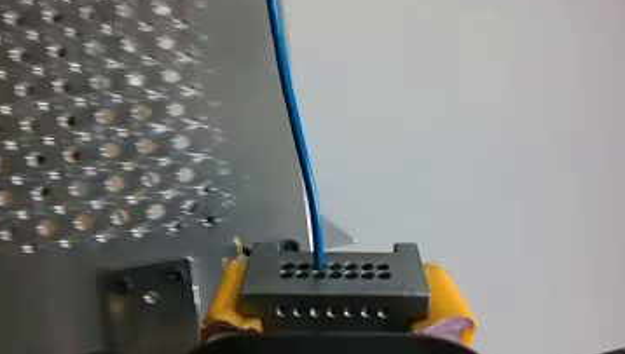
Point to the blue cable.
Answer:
(295,126)

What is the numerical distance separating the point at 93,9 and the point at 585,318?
0.41 meters

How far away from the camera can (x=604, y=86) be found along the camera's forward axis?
38.3cm

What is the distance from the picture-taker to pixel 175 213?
0.32 meters

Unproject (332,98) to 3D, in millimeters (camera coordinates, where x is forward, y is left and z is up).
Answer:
(345, -13, 51)

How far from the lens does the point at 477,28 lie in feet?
1.19

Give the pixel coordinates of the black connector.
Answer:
(336,285)

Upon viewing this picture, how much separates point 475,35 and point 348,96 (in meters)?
0.10

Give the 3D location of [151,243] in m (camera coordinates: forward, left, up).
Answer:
(0.318, 0.097, -0.040)

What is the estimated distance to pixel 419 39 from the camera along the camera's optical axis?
35.4cm

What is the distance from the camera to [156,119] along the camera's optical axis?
31.9 cm

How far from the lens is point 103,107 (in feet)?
1.03

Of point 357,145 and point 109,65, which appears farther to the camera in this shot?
point 357,145

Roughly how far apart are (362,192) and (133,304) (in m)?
0.16

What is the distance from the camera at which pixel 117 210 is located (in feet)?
1.03

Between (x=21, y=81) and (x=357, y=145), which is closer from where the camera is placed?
(x=21, y=81)

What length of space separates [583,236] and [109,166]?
0.34m

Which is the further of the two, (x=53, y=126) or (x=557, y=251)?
(x=557, y=251)

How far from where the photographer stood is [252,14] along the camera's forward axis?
1.079 feet
